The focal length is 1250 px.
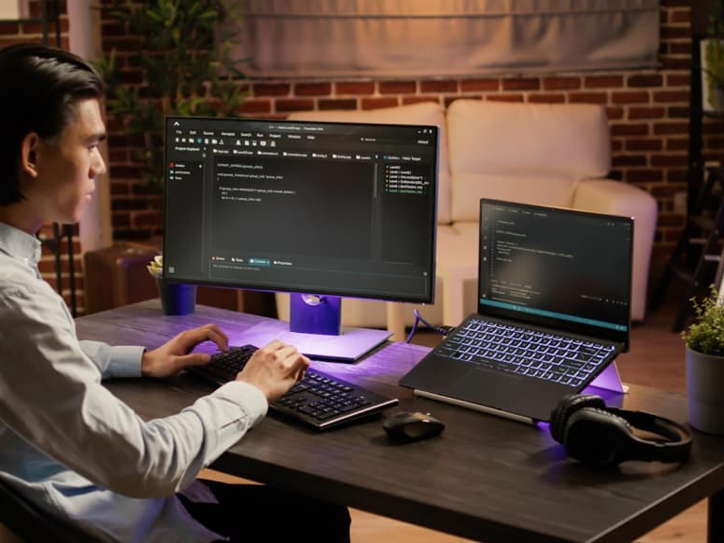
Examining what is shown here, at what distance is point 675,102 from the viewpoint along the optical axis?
5.99m

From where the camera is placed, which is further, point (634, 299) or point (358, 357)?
point (634, 299)

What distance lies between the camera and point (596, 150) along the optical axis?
18.2 ft

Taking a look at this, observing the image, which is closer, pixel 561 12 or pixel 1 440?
pixel 1 440

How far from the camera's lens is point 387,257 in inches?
98.5

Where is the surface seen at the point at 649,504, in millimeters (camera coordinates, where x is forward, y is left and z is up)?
(1731, -398, -323)

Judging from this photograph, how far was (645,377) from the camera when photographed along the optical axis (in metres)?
4.61

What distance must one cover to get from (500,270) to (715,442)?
571 millimetres

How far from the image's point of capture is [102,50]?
574cm

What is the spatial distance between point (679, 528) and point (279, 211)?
1.52 metres

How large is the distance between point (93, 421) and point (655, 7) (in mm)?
4677

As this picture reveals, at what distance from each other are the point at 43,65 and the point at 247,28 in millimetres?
4067

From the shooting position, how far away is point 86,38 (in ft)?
17.1

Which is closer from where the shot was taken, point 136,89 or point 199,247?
point 199,247

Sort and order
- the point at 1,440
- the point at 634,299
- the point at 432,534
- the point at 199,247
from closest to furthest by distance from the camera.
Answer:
1. the point at 1,440
2. the point at 199,247
3. the point at 432,534
4. the point at 634,299

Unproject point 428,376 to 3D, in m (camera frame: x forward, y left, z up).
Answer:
(2.27, -0.12, -0.19)

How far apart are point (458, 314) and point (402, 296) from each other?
2393 mm

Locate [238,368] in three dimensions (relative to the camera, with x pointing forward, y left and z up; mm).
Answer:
(2329, 232, -181)

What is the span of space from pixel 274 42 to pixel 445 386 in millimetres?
3817

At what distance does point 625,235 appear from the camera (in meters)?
2.19

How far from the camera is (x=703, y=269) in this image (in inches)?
202

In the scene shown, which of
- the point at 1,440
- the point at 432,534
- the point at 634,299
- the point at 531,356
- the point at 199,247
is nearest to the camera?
the point at 1,440

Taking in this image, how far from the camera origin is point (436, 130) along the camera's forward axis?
241 cm
